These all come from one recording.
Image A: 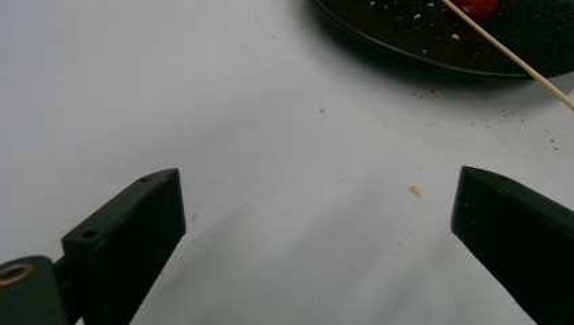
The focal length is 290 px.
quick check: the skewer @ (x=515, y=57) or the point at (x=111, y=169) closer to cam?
The point at (x=111, y=169)

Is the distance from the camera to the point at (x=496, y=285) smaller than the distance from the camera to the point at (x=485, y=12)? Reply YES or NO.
YES

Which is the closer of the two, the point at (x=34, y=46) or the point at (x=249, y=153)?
The point at (x=249, y=153)

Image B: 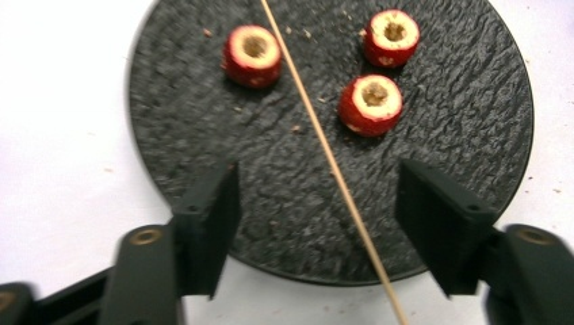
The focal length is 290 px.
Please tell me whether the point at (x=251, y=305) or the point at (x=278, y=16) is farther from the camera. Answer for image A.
The point at (x=278, y=16)

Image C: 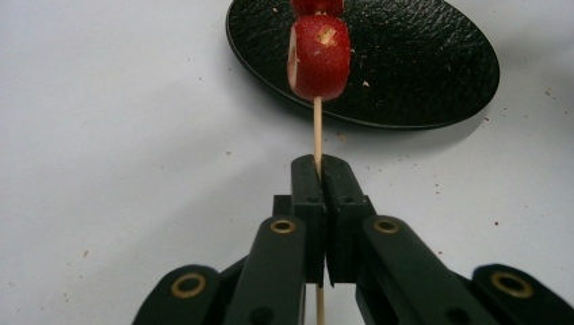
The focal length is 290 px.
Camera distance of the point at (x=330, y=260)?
Approximately 8.2 cm

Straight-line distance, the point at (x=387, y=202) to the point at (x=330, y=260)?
Approximately 9.5 cm

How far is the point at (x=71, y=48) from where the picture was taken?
Approximately 21.4 cm

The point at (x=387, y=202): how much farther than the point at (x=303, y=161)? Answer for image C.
Approximately 6.1 cm

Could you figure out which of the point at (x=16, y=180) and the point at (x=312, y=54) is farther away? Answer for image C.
The point at (x=16, y=180)

